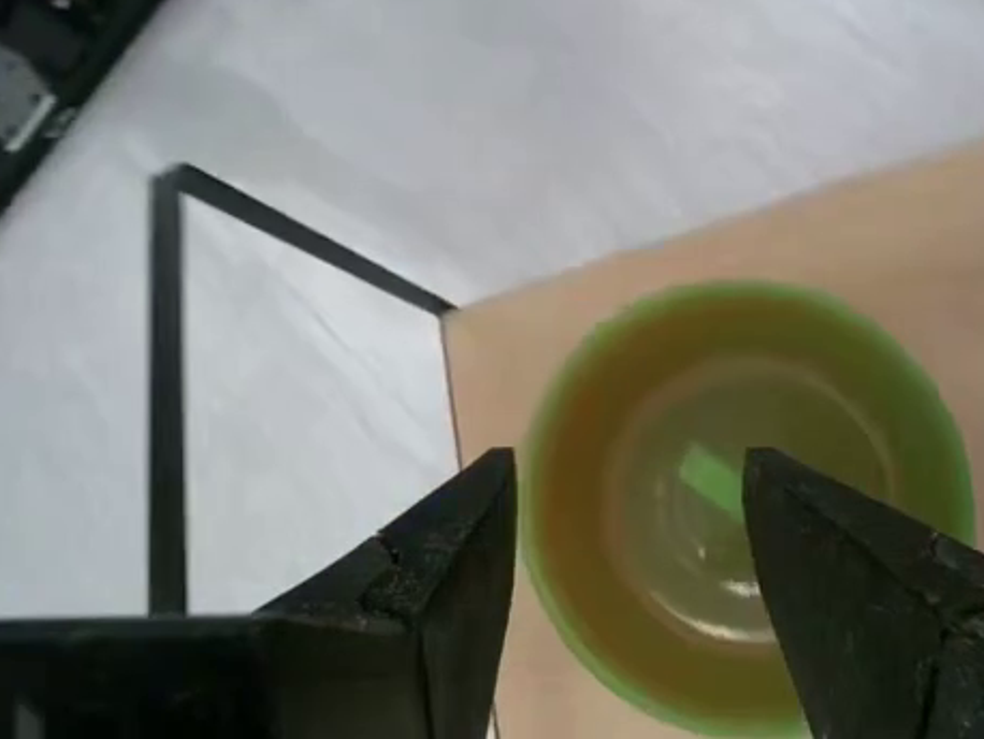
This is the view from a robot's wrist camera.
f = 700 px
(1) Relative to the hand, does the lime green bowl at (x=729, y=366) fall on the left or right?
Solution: Confirmed: right.
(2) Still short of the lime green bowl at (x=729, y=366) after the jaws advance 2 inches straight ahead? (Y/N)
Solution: Y
